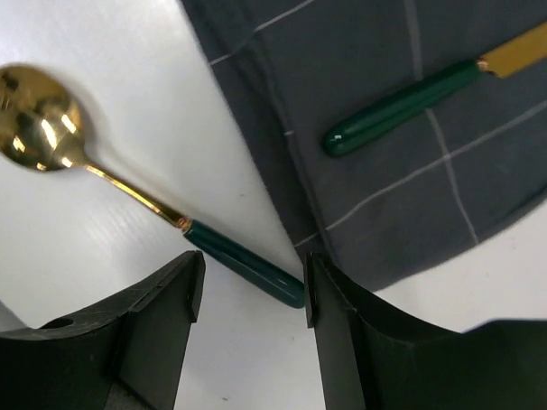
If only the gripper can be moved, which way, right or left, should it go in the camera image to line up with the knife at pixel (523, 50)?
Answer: Right.
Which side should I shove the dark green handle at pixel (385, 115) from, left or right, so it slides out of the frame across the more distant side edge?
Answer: Right.
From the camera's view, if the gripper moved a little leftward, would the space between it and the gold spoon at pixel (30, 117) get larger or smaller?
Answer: Smaller.
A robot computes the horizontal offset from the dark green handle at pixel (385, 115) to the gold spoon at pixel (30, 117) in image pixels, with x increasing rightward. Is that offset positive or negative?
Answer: Negative.
